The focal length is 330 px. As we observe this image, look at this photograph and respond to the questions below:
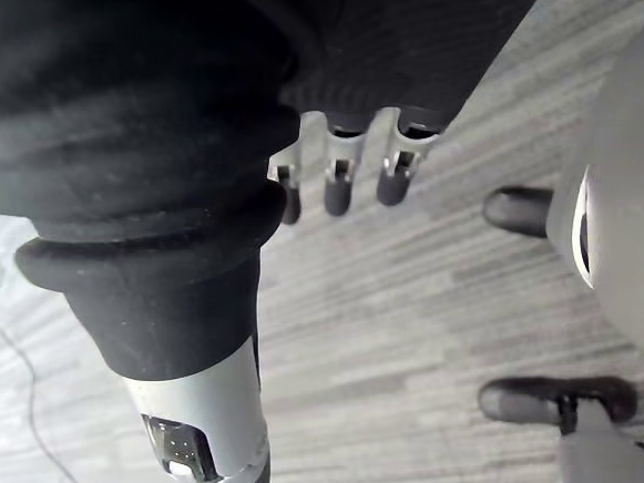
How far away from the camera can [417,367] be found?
2.049 feet

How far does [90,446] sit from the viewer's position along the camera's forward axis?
1054 mm

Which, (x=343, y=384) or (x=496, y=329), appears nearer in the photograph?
(x=496, y=329)

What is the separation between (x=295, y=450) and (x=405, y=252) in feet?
1.642

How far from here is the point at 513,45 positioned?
0.561 meters

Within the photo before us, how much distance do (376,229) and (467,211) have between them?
162 mm

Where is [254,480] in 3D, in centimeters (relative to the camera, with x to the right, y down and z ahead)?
(-1.6, 5.8, 7.9)

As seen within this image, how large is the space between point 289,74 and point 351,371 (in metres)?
0.682

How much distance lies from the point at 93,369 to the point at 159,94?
1314 millimetres

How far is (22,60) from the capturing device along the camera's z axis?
37 millimetres

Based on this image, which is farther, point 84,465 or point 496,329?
point 84,465

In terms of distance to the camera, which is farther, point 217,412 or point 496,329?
point 496,329

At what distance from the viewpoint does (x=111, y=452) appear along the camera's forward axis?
1.001m

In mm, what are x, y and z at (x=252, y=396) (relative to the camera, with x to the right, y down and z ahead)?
(-17, 37, 79)

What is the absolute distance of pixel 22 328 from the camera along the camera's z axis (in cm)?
128.2

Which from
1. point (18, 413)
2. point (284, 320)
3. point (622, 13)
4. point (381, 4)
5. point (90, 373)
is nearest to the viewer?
point (381, 4)

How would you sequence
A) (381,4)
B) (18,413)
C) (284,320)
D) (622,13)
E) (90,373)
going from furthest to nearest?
1. (18,413)
2. (90,373)
3. (284,320)
4. (622,13)
5. (381,4)

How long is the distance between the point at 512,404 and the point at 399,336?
0.206m

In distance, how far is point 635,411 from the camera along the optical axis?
500mm

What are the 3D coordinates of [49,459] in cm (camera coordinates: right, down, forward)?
(-101.0, 80.8, 117.6)

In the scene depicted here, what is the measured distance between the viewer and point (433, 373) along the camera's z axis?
2.014ft

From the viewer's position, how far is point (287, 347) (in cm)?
74.1

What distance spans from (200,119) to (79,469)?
1.534 m
